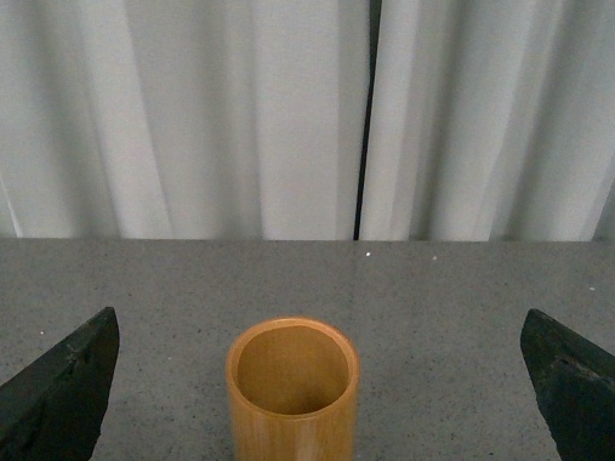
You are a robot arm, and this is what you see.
Q: How far are the gripper fingertips from the cup seen at x=292, y=365? No need to be exact. Tell me briefly.
A: About 24 centimeters straight-line.
